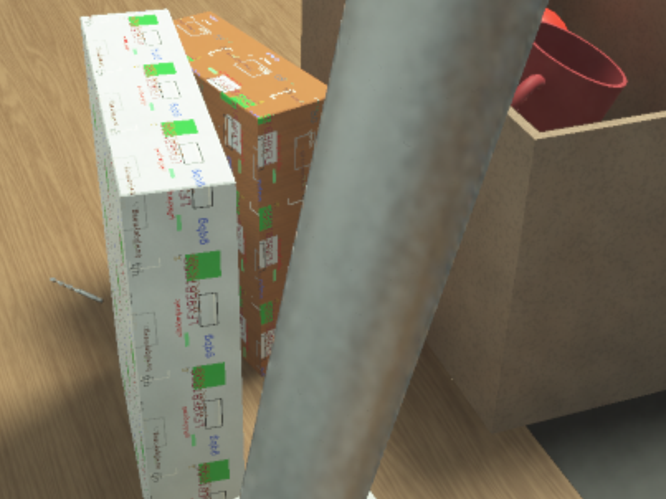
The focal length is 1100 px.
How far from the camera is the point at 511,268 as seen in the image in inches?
25.96

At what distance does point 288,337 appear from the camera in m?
0.349

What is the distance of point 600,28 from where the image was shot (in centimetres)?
97.7

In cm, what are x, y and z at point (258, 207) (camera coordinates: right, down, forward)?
(-4.7, -2.6, 69.1)

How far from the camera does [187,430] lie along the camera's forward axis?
1.821 feet

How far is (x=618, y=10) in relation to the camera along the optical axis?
947 millimetres

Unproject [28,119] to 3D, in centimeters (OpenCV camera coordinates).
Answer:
(-29.9, -12.7, 107.9)

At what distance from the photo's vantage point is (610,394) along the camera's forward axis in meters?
0.751

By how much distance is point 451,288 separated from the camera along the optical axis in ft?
2.450

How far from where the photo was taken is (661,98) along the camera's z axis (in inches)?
35.94

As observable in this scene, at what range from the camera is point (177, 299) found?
508mm
